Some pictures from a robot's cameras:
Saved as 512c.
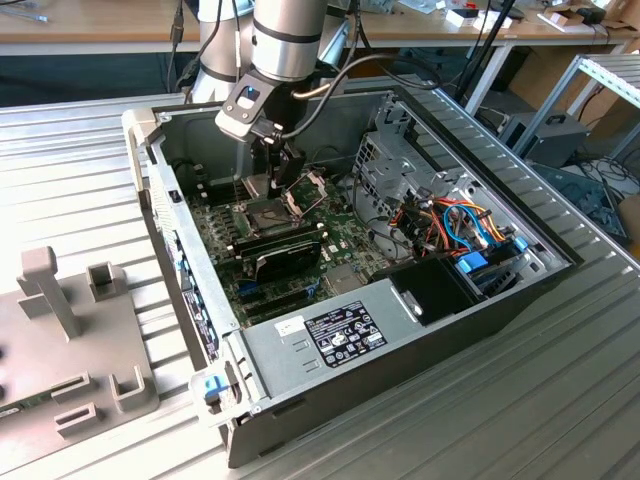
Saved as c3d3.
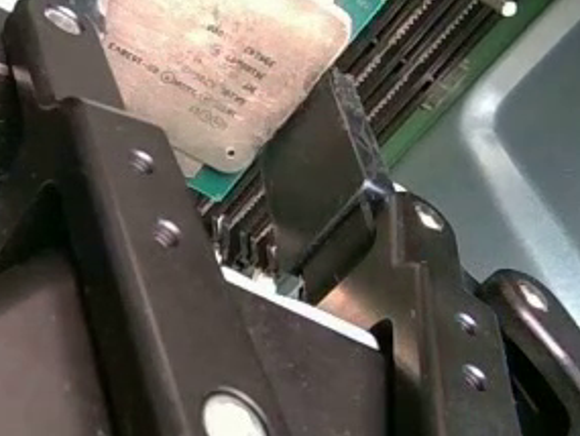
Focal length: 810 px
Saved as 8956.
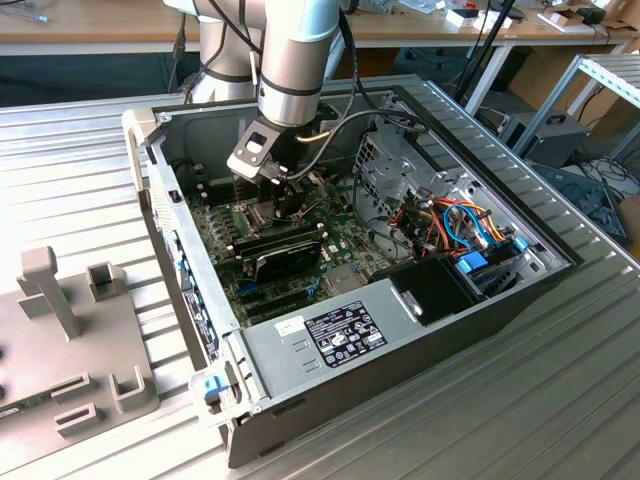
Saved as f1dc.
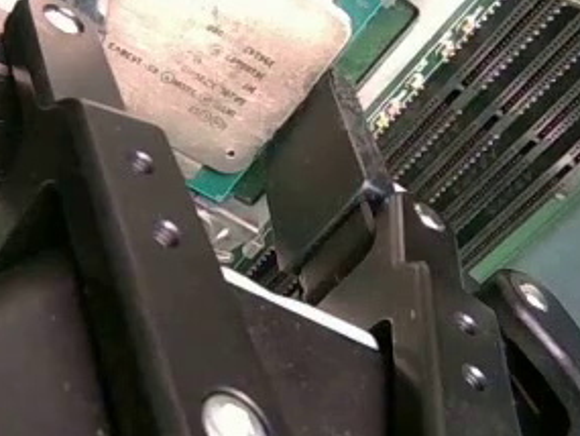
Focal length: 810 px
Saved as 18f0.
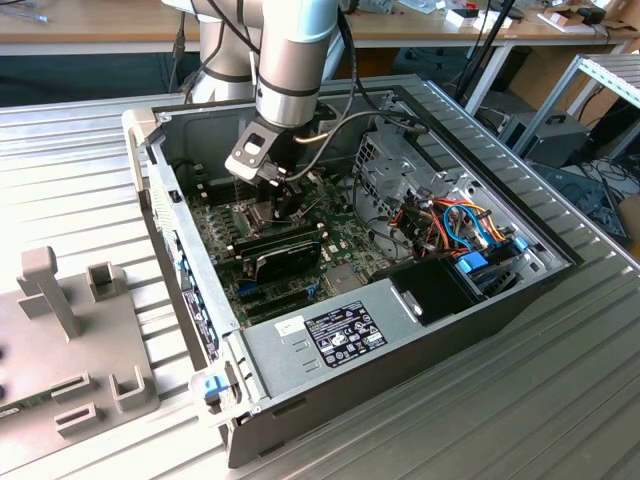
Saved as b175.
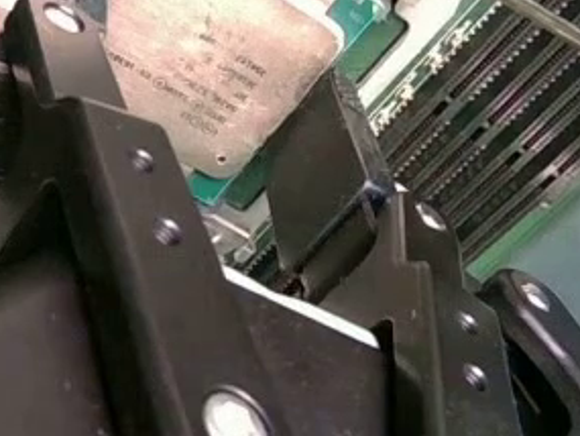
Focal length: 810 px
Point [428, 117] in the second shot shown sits 24 cm from the camera.
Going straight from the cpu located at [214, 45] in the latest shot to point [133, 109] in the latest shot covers 2 cm.
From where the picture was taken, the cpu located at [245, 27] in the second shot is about 14 cm away.
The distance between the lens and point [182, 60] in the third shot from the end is 14 cm.
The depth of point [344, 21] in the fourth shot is 14 cm.
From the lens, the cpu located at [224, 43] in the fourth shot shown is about 14 cm away.
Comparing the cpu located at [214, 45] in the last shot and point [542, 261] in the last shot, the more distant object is point [542, 261] in the last shot.
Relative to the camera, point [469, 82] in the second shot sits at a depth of 24 cm.
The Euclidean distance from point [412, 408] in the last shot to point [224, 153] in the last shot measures 8 cm.
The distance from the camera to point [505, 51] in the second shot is 23 cm.
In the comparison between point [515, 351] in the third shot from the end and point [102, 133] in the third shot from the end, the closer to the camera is point [102, 133] in the third shot from the end.
